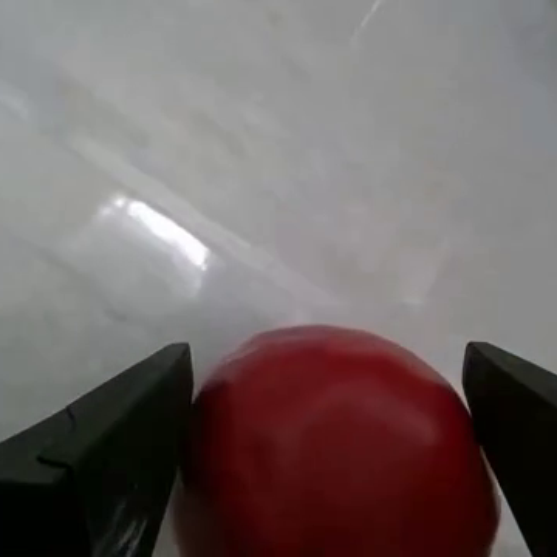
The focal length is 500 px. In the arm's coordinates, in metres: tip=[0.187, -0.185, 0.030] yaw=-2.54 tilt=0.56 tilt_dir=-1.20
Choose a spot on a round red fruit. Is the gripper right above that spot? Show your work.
Round red fruit: at (331, 449)
Where the gripper would land: (332, 369)
Gap right in the image ≈ -0.005 m
Gap up in the image ≈ -0.014 m
Image right, in the arm's axes = (cos(yaw), sin(yaw)) = (cos(-2.54), sin(-2.54)) = (-0.824, -0.566)
Image up, in the arm's axes = (-sin(yaw), cos(yaw)) = (0.566, -0.824)
Move = gap right × image right + gap up × image up = -0.005 × (-0.824, -0.566) + (-0.014) × (0.566, -0.824) = (-0.004, 0.014) m
Goal = tip + move = (0.187, -0.185) + (-0.004, 0.014) = (0.183, -0.171) m
Distance to move = √((-0.004)² + 0.014²) = 0.015 m
Lined up (within 0.02 m)? 0.015 < 0.02, so yes
